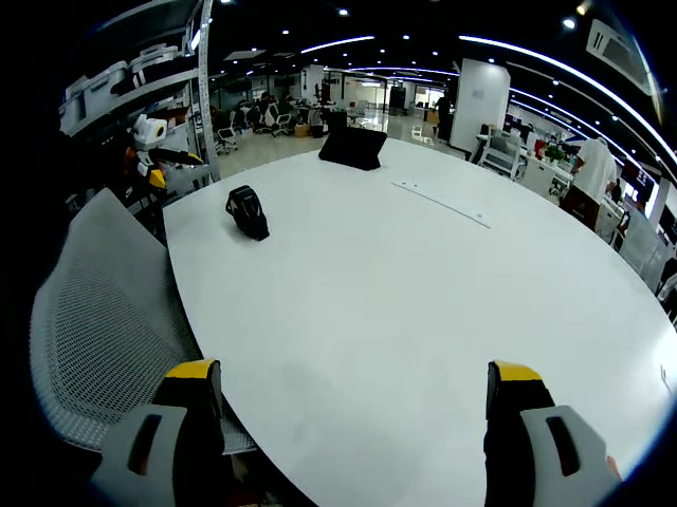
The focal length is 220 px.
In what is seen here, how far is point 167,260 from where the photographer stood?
1.184 ft

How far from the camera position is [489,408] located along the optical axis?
0.232ft

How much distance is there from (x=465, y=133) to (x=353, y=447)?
5.560 m

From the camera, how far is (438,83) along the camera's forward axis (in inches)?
166.34

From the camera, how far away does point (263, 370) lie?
220mm

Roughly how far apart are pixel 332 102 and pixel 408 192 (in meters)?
5.286

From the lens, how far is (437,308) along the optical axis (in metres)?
0.292

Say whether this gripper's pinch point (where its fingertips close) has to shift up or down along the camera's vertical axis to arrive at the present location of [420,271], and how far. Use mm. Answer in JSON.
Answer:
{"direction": "up", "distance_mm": 42}

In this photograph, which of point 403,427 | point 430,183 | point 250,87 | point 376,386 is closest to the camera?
point 403,427

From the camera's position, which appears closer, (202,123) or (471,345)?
(471,345)

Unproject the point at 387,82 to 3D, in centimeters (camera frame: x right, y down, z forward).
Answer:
(114.8, -494.0, 473.7)

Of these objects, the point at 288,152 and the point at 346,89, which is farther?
the point at 346,89

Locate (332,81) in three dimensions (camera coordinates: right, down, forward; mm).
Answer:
(-370, -4797, 4626)

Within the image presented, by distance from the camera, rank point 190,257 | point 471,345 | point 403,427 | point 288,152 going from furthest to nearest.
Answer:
point 288,152, point 190,257, point 471,345, point 403,427

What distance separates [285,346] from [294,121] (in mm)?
5430

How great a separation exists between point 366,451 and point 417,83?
6.989 meters

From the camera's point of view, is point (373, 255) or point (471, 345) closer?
point (471, 345)

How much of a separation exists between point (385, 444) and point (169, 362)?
0.882 feet

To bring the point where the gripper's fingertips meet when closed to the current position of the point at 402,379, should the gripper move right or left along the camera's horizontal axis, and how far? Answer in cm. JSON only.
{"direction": "right", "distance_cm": 5.8}

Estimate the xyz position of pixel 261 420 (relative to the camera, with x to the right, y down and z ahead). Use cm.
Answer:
(-8.7, 16.6, 17.5)

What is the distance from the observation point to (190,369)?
3.13 inches

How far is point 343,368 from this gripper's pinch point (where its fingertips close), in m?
0.119

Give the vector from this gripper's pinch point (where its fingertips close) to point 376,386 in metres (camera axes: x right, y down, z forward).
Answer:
(0.028, 0.075, 0.088)

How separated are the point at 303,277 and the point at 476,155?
130.44 inches

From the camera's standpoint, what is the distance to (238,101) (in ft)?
14.239

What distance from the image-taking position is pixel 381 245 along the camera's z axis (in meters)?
0.396

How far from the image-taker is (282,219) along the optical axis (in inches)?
17.90
